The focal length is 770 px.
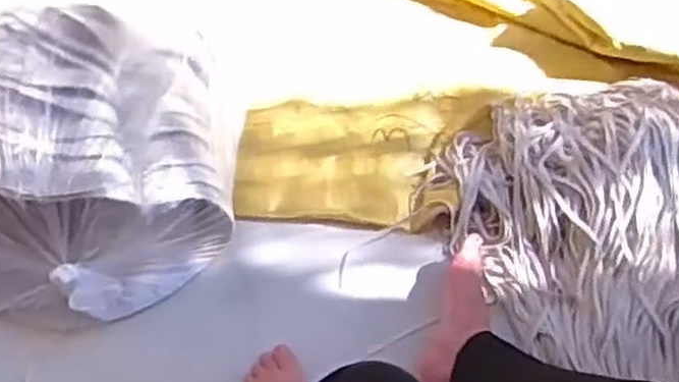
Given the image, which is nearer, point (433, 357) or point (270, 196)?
point (433, 357)

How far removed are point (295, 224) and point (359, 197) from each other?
104 mm

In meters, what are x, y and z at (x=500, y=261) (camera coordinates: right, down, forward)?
(0.225, 0.099, 1.055)

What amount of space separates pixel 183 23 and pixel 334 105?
0.312 m

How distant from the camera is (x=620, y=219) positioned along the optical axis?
3.310 feet

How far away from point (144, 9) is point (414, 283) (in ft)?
2.247

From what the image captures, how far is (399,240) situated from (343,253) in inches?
3.21

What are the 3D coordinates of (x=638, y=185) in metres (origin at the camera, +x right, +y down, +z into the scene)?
(0.402, -0.005, 1.020)

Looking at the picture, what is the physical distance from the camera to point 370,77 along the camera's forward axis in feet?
4.207

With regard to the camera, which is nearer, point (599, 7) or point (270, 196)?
point (270, 196)

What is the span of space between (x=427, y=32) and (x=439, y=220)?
39.3 centimetres

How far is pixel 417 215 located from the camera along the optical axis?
1094mm

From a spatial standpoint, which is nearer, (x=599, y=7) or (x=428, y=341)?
(x=428, y=341)

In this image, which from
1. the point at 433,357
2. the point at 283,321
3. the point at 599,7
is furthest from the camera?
the point at 599,7

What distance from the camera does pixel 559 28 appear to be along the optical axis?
4.236ft

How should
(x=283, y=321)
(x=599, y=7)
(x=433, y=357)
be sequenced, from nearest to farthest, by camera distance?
(x=433, y=357) → (x=283, y=321) → (x=599, y=7)

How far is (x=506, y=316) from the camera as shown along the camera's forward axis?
39.75 inches

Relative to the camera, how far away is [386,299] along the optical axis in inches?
41.19

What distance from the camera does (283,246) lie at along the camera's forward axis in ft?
3.559

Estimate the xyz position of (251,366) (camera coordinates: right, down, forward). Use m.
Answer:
(-0.115, 0.235, 1.009)

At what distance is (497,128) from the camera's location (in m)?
1.136

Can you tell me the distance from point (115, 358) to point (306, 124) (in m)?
0.451

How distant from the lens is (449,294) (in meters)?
0.999
